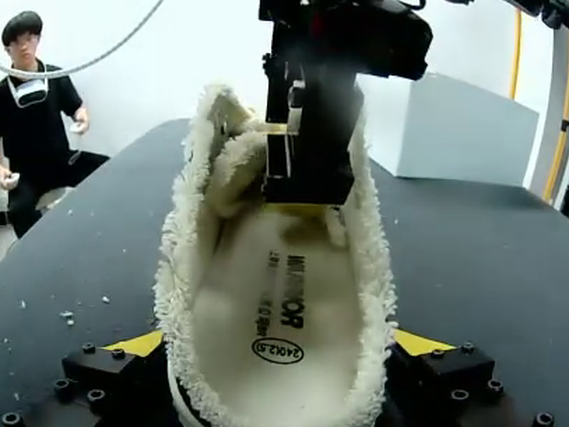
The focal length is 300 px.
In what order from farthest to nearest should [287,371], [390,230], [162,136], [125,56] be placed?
[125,56], [162,136], [390,230], [287,371]

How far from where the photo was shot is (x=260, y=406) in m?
0.071

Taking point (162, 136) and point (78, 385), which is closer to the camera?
point (78, 385)

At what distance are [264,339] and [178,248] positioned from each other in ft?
0.141

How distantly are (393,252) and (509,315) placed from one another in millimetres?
96

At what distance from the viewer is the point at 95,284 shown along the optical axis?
144 mm

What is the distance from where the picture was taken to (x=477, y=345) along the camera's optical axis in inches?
4.78

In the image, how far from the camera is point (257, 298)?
0.116m

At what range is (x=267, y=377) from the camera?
3.20 inches

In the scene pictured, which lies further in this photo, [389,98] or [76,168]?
[76,168]

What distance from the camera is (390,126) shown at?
0.352 m

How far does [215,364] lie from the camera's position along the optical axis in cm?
8.4

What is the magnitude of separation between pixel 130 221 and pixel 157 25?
136.0cm

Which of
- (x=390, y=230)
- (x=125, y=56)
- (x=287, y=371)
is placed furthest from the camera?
(x=125, y=56)

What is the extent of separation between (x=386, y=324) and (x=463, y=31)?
158.8 cm

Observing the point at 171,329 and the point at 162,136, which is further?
the point at 162,136

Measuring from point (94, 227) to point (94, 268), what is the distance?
58 millimetres

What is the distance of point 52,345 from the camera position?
0.100m

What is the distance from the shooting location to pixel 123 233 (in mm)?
196

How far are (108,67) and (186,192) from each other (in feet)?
5.204

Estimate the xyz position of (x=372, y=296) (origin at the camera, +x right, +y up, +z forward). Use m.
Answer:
(0.027, -0.025, 0.085)

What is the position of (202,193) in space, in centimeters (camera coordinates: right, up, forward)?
(-2.9, 0.7, 10.3)

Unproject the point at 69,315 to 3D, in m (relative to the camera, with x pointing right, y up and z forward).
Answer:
(-0.115, -0.053, 0.119)
